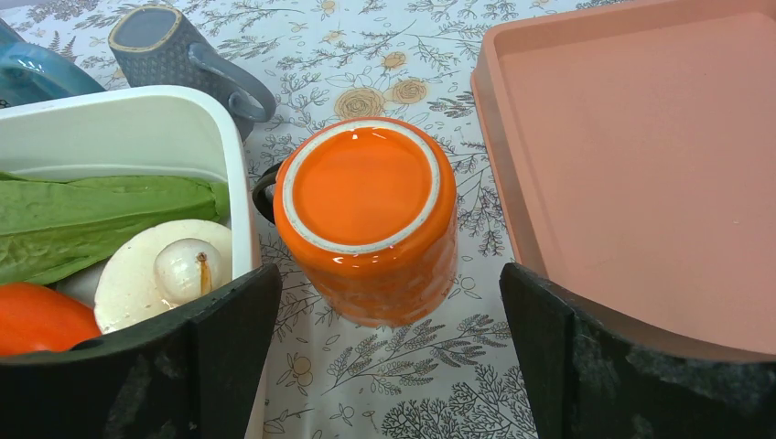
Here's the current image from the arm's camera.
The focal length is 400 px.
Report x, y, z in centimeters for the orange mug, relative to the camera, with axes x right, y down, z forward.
-1.4, -0.6, 16.9
